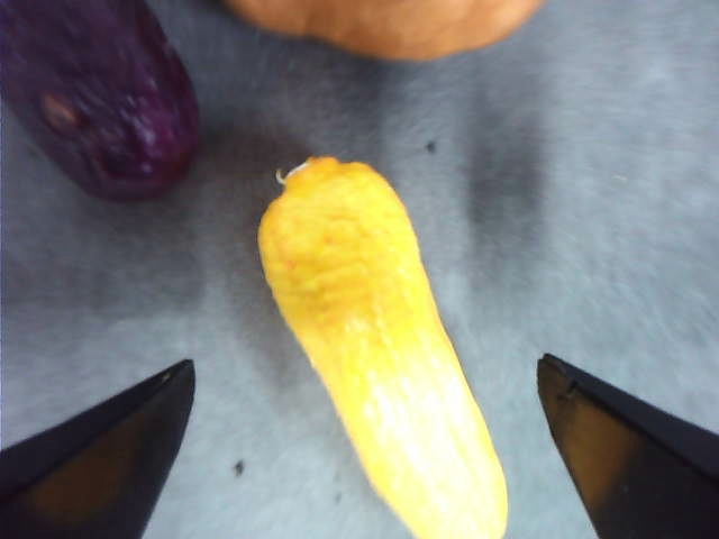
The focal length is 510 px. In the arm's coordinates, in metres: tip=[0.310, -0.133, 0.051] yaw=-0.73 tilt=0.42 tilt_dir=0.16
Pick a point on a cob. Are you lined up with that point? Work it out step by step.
Cob: pixel (371, 349)
Spot straight below the gripper: (361, 368)
Offset right in the image: about 0.002 m
Offset up in the image: about 0.005 m
Image right, in the arm's axes = (cos(yaw), sin(yaw)) = (cos(-0.73), sin(-0.73)) = (0.745, -0.667)
Image up, in the arm's axes = (-sin(yaw), cos(yaw)) = (0.667, 0.745)
Move = offset right * image right + offset up * image up = 0.002 * (0.745, -0.667) + 0.005 * (0.667, 0.745) = (0.005, 0.002) m
New position = tip + move = (0.310, -0.133) + (0.005, 0.002) = (0.315, -0.131) m
Distance to move = sqrt(0.005^2 + 0.002^2) = 0.005 m
Lined up (within 0.02 m)? 0.005 < 0.02, so yes
